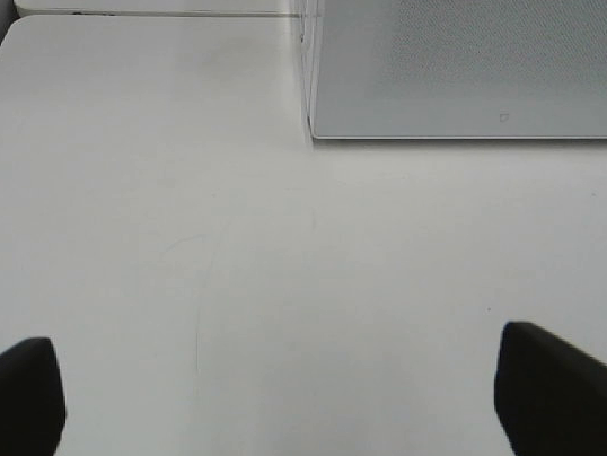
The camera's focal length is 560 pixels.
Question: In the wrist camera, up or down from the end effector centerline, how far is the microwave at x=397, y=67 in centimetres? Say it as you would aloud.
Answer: Up: five centimetres.

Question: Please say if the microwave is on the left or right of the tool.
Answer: Right.

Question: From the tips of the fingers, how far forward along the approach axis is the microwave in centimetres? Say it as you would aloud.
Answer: Thirty-nine centimetres.

